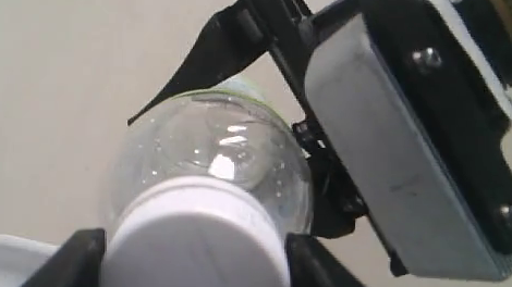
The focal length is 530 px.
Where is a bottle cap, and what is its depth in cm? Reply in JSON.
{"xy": [194, 257], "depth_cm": 10.2}
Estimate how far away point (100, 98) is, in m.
0.34
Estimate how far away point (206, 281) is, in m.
0.09
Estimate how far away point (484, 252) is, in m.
0.14
